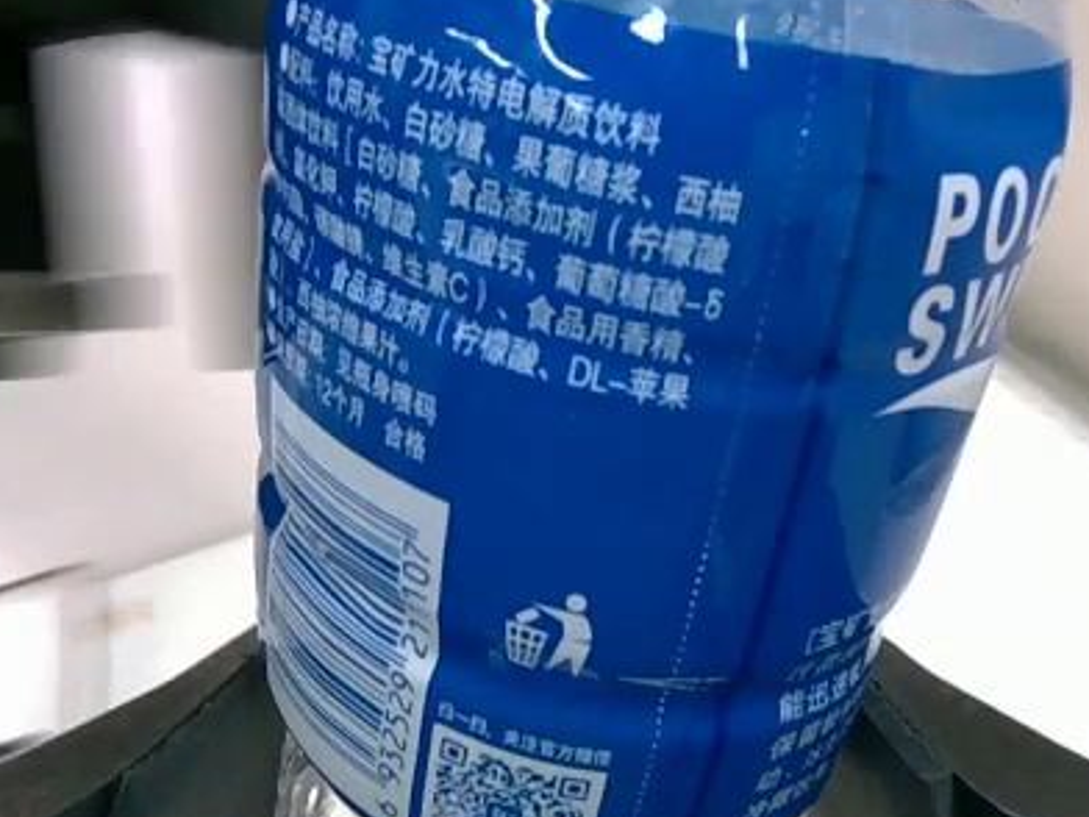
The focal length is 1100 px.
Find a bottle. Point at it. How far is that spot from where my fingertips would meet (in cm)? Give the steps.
Where the fingertips would meet: at (564, 608), depth ~ 14.9 cm
Bottle: at (668, 95), depth ~ 6.2 cm
Forward = object depth - fingertip depth = 6.2 - 14.9 = -8.7 cm
Right of the fingertips ~ 0.9 cm
Down from the fingertips ~ -4.0 cm
Total distance = sqrt(forward**2 + right**2 + down**2) = sqrt((-8.7)**2 + 0.9**2 + (-4.0)**2) = 9.6 cm
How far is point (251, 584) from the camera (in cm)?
76.0
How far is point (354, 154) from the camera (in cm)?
6.9
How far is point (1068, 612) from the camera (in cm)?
64.4
